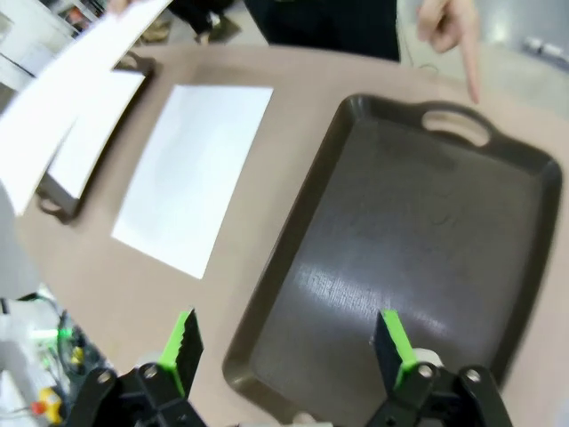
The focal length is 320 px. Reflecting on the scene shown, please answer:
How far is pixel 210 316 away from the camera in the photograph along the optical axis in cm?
39.8

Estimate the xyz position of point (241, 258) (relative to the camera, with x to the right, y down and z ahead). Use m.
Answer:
(-0.057, 0.044, 0.403)

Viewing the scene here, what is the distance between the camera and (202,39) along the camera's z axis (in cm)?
184.7

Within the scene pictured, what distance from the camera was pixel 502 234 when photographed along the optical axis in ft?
0.960

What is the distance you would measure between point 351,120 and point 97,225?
1.563 ft

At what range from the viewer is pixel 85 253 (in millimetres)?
524

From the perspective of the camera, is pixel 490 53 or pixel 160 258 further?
pixel 490 53

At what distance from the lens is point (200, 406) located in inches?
14.69

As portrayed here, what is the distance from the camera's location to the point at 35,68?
2694 mm

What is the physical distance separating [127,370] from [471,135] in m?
0.591

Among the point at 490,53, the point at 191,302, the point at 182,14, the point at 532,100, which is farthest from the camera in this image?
the point at 182,14

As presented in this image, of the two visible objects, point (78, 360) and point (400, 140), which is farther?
point (78, 360)

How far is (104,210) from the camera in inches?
20.77

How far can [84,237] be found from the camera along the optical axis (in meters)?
0.535

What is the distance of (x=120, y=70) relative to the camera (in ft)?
2.080

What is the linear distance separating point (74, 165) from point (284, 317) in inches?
23.10

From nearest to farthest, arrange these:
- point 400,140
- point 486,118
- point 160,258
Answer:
point 486,118 < point 400,140 < point 160,258

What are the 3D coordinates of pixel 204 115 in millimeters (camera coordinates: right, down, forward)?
(-133, -177, 489)

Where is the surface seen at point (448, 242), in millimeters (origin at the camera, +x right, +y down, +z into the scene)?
(174, 20, 314)

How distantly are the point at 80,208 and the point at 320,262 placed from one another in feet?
1.639

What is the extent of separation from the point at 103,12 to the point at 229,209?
3.050 m

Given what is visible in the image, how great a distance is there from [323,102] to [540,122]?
0.303 meters

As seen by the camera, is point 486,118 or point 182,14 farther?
point 182,14
